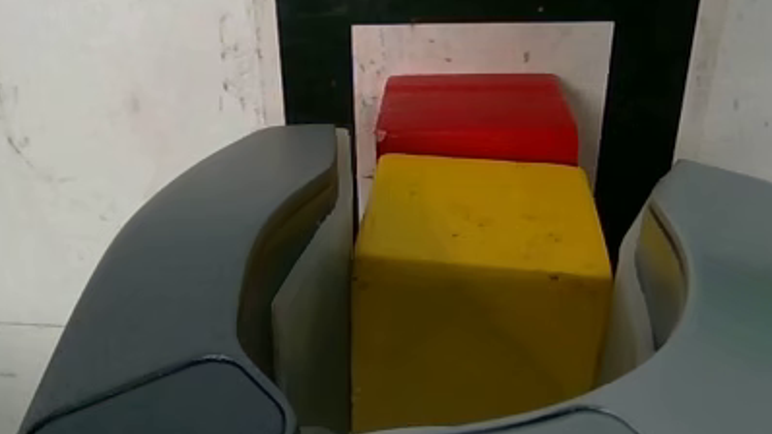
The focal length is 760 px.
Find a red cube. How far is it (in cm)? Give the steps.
Pixel: (478, 117)
Opposite edges: (378, 110), (575, 120)
Apparent span = sqrt((575 - 378)**2 + (120 - 110)**2) = 197 px
Real span ~ 4.1 cm
Depth = focal length * real span / apparent span = 760 * 4.1 / 197 = 15.8 cm
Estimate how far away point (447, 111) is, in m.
0.161
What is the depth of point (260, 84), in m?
0.191
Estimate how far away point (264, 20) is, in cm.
18.3
